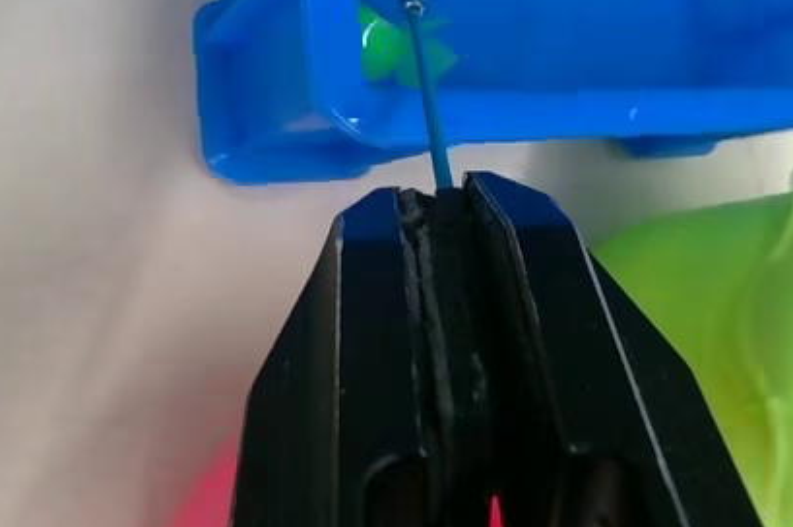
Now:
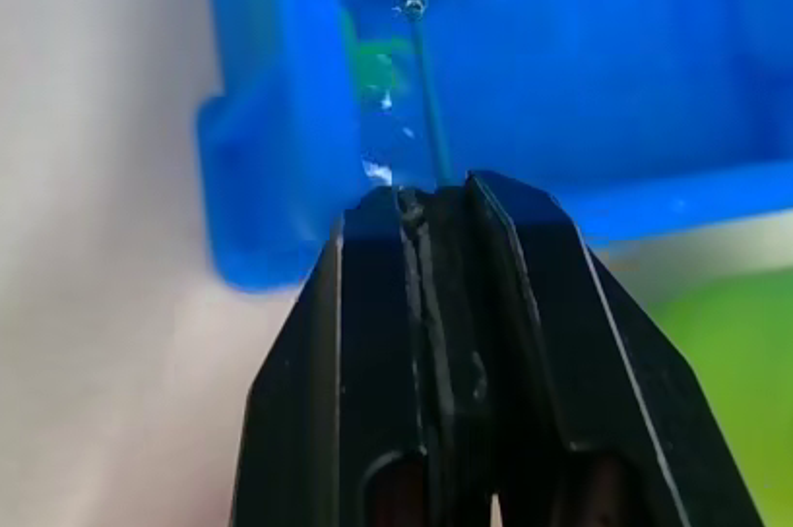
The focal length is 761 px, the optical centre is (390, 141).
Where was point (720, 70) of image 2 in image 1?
[678, 25]
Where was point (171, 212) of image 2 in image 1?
[172, 105]
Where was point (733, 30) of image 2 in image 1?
out of view
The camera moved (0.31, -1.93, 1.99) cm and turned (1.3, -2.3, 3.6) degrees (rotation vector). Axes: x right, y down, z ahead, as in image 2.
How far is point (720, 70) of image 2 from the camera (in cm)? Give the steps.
In image 1: (678, 25)
Lens distortion: small
With the camera's turn undone = (678, 25) rotated by (-1.3, 2.3, -3.6) degrees = (705, 22)
Shift in y = 22 − 70 = -48 px
Pixels from centre = 22 − 141 = -119 px
Depth = (focal length × move down − pixels from centre × move ahead) ÷ shift = (761 × (-1.93) − (-119) × 1.99) ÷ (-48) = (-1468.73 − (-236.81)) ÷ (-48) = -1231.92 ÷ (-48) = 25.7 cm
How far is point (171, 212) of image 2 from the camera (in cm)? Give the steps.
In image 1: (172, 105)
Lens distortion: small
With the camera's turn undone = (172, 105) rotated by (-1.3, 2.3, -3.6) degrees = (204, 135)
Shift in y = 135 − 212 = -77 px
Pixels from centre = 135 − 141 = -6 px
Depth = (focal length × move down − pixels from centre × move ahead) ÷ shift = (761 × (-1.93) − (-6) × 1.99) ÷ (-77) = (-1468.73 − (-11.94)) ÷ (-77) = -1456.79 ÷ (-77) = 18.9 cm
